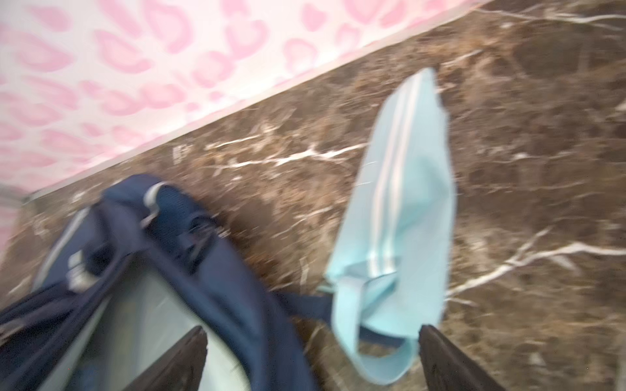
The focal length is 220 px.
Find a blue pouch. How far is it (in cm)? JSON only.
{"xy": [399, 203], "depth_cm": 18.9}
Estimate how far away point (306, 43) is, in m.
0.34
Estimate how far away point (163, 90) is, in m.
0.37
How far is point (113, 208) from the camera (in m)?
0.28
